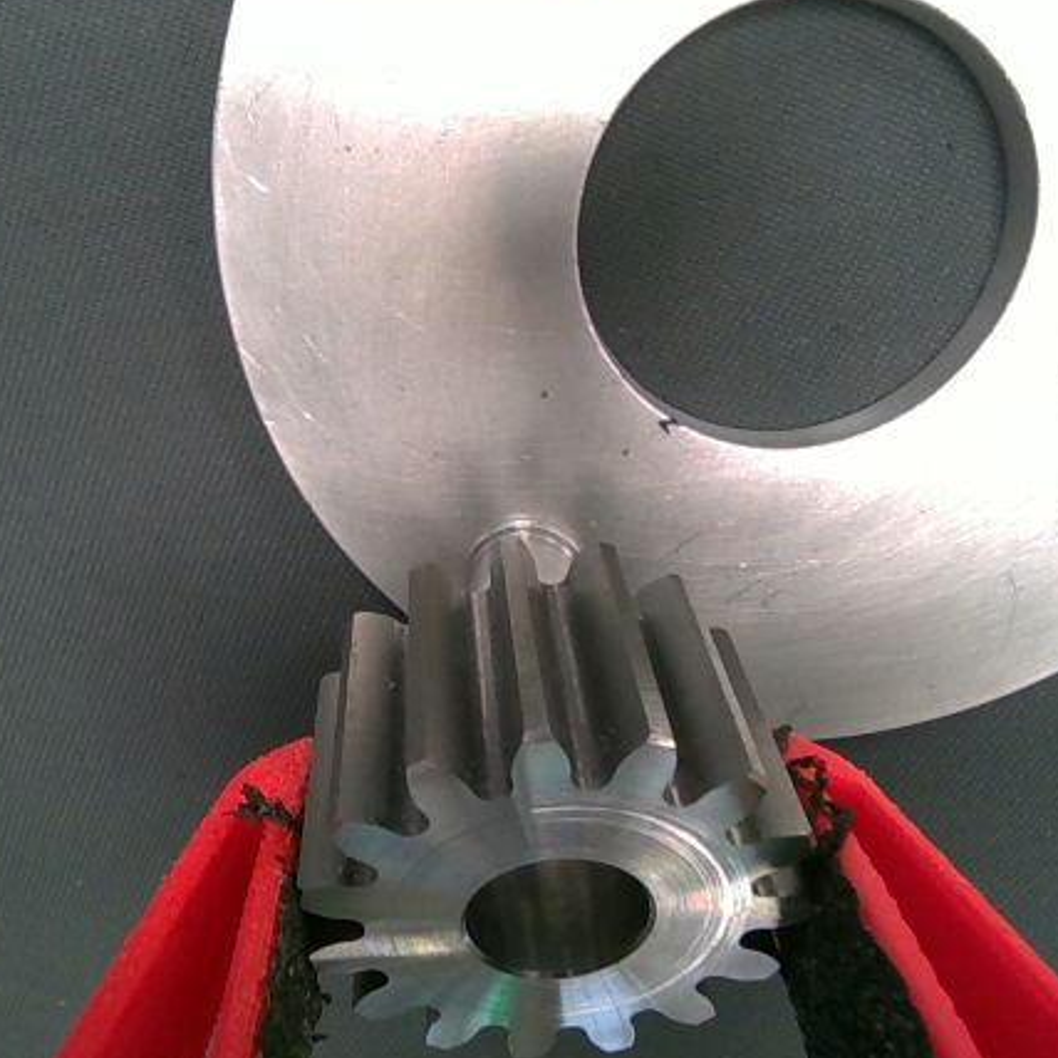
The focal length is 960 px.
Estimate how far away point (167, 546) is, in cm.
13.8
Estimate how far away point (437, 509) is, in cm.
12.4
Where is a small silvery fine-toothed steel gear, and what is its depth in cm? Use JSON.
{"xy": [553, 833], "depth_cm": 7.4}
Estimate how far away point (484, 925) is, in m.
0.081
